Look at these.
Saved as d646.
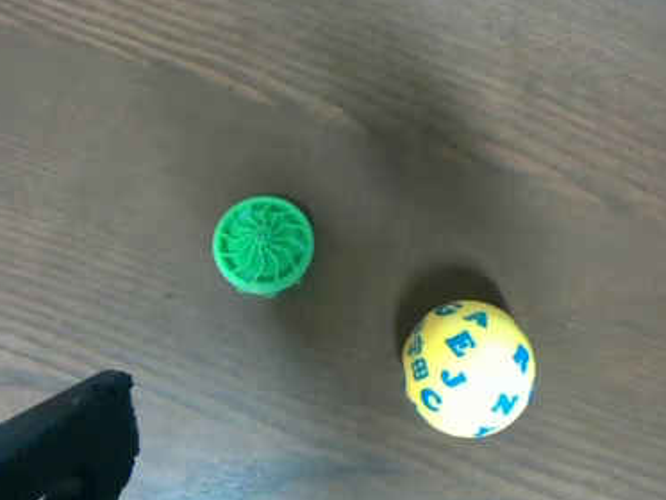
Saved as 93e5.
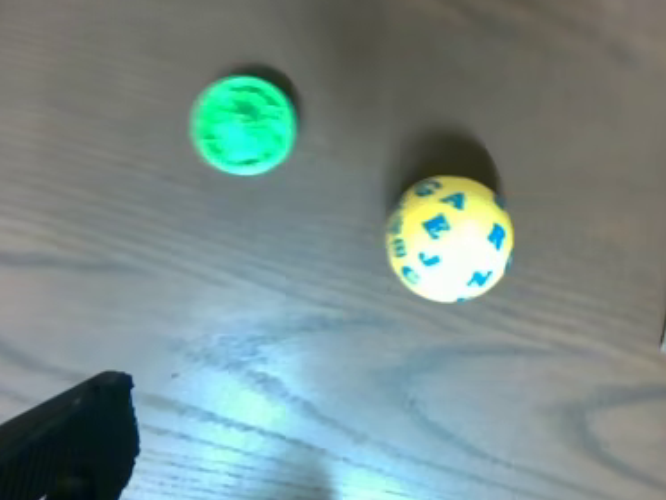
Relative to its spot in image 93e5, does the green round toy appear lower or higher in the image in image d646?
Lower
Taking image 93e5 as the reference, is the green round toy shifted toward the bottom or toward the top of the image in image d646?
Toward the bottom
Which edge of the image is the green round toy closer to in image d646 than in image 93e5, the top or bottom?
Bottom
